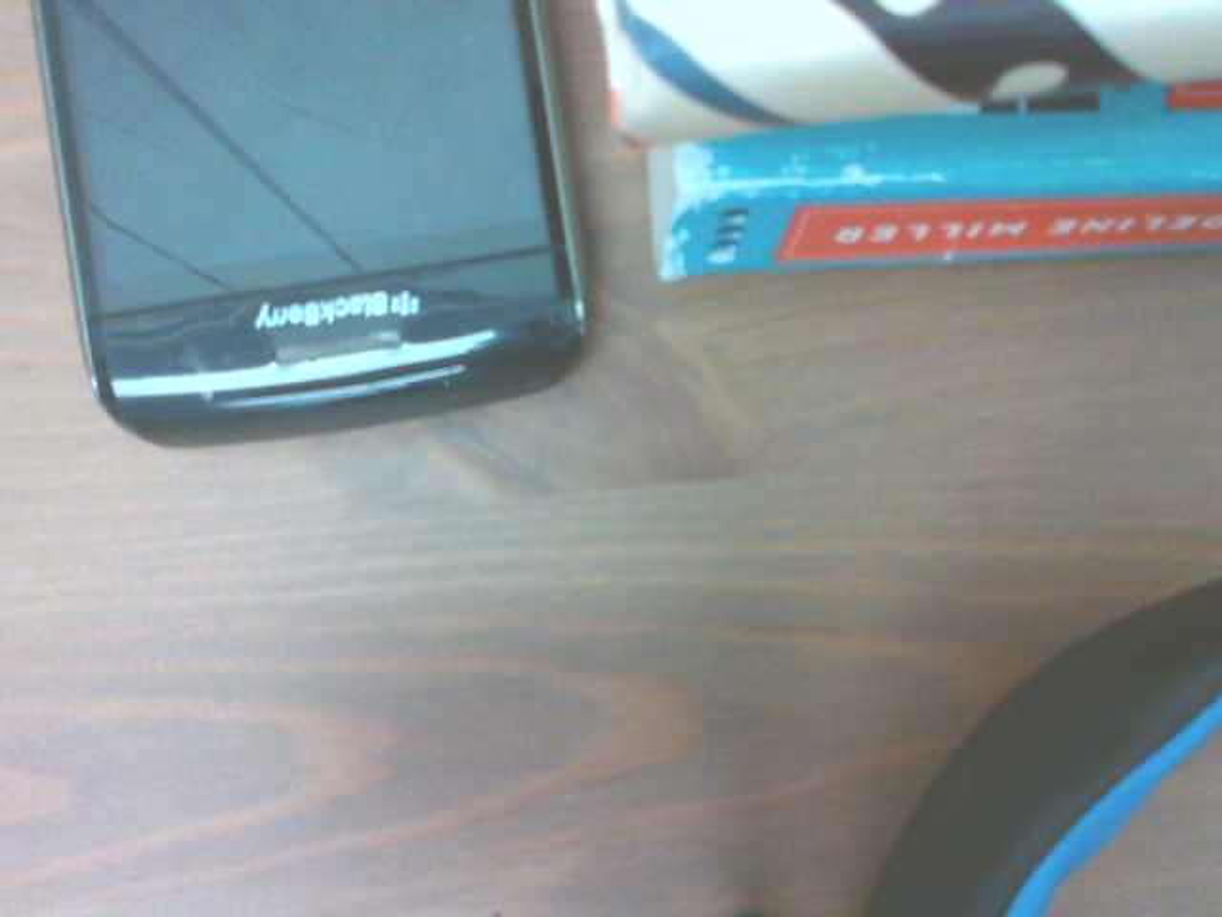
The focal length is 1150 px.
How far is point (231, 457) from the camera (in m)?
0.149
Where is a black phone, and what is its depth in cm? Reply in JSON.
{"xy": [308, 190], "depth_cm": 13.6}
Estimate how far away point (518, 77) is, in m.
0.140
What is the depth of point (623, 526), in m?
0.150
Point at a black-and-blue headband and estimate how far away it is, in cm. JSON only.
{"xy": [1072, 784], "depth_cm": 12.3}
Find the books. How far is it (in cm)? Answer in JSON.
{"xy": [917, 170], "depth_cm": 12.1}
